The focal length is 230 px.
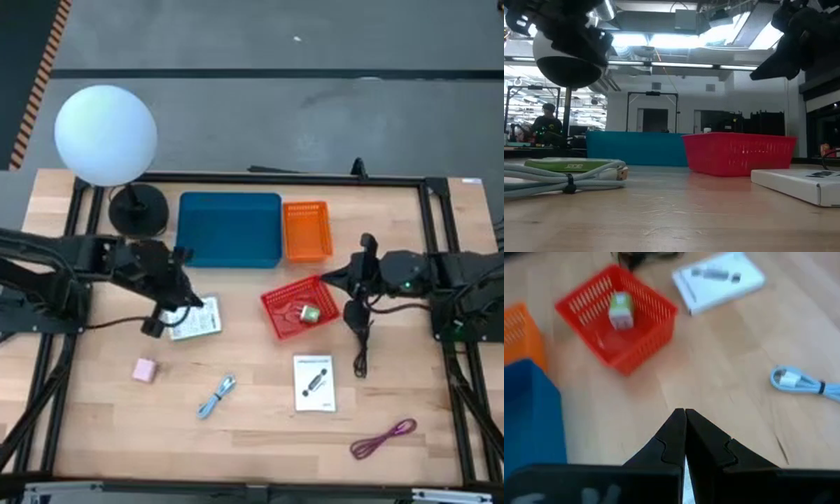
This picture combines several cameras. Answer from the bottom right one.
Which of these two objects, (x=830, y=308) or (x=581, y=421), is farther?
(x=830, y=308)

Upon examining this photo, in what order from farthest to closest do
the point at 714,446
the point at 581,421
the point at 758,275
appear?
the point at 758,275 → the point at 581,421 → the point at 714,446

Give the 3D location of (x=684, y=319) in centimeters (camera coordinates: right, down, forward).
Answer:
(1.8, -8.8, 34.3)

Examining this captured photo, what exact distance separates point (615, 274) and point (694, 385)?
0.214 m

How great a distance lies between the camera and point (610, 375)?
12.34 inches

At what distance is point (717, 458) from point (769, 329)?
0.961 ft

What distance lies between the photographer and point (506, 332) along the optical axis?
0.349 metres

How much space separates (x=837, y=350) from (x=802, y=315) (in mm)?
65

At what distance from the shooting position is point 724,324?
329mm

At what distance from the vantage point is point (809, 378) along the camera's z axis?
262 millimetres

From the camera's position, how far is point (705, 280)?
0.355 m

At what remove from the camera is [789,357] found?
29.1 cm

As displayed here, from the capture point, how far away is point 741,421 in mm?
260

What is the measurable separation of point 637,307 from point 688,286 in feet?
0.278

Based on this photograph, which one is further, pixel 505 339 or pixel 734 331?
pixel 505 339

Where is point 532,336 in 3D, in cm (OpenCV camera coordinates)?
(-20.3, -6.0, 31.5)

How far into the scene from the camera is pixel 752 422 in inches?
10.18

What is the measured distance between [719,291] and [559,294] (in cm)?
29.3

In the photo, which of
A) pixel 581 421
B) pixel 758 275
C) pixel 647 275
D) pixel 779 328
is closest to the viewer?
pixel 581 421

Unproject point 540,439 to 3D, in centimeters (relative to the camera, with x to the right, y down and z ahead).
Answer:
(-13.0, 6.1, 21.3)

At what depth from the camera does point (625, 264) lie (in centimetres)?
41.6

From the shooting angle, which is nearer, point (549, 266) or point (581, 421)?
point (581, 421)

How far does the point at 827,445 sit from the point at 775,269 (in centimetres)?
27.2
